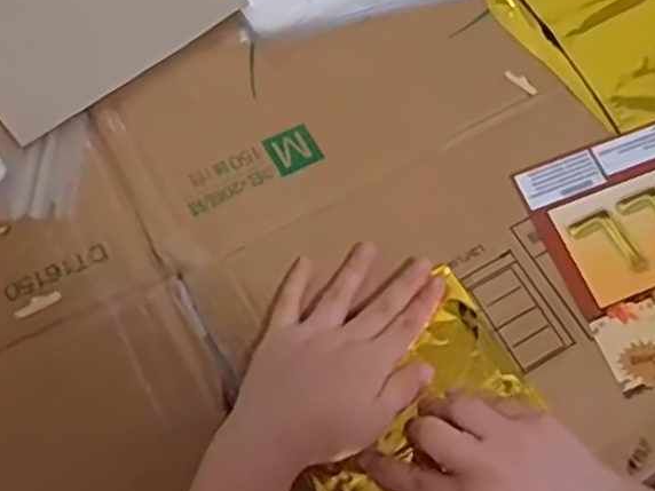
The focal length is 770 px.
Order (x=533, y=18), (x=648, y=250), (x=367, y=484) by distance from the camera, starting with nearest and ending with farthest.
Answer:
(x=367, y=484)
(x=648, y=250)
(x=533, y=18)

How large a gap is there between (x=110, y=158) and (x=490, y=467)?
0.324 meters

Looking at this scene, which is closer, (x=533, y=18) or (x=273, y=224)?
(x=273, y=224)

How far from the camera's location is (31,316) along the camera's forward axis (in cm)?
50.0

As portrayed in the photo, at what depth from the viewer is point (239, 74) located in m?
0.564

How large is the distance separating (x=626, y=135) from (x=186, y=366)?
1.122 feet

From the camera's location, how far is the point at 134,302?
501 mm

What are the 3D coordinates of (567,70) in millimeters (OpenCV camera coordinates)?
(182, -133, 568)

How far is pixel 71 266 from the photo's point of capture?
513 millimetres

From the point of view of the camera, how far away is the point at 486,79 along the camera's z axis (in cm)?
56.8

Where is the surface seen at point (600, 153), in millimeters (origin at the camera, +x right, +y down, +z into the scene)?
(195, -65, 535)

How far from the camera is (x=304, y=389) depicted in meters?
0.433

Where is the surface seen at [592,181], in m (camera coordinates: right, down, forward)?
(0.185, -0.044, 0.525)

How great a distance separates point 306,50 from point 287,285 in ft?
0.627

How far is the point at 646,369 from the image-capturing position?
475 mm

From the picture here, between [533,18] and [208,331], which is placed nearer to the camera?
[208,331]

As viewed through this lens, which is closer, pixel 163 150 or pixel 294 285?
pixel 294 285

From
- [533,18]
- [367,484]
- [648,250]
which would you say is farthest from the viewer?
[533,18]

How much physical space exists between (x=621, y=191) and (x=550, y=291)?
3.61 inches

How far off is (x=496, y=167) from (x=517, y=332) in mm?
119

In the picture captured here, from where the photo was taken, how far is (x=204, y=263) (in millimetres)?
512

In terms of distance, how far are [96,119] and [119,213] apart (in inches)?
3.14

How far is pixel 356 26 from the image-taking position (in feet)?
1.937
